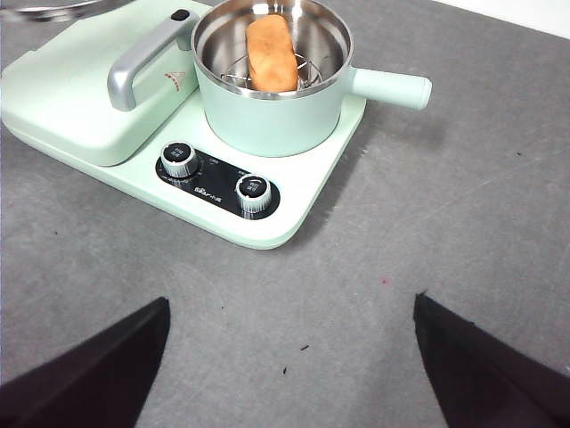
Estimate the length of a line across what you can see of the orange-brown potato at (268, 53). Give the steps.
Actual span: about 4.5 cm
Edges: (248, 56), (293, 51)
Span in pixels = sqrt((293 - 248)^2 + (56 - 51)^2) = 45 px
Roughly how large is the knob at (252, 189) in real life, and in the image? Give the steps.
Actual span: about 3.7 cm
Edges: (252, 175), (252, 212)
Span in pixels = 212 - 175 = 37 px
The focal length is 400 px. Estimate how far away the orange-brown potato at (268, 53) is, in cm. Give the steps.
Depth = focal length * actual span / span in pixels = 400 * 4.5 / 45 = 40.0 cm
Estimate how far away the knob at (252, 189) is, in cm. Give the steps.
Depth = focal length * actual span / span in pixels = 400 * 3.7 / 37 = 40.0 cm
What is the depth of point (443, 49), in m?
0.62
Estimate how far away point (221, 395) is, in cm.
35.2
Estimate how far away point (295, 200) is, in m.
0.40
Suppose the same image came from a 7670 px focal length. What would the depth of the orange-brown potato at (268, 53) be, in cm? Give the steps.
Depth = focal length * actual span / span in pixels = 7670 * 4.5 / 45 = 767.0 cm
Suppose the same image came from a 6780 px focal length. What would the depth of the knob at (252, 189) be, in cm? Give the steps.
Depth = focal length * actual span / span in pixels = 6780 * 3.7 / 37 = 678.0 cm
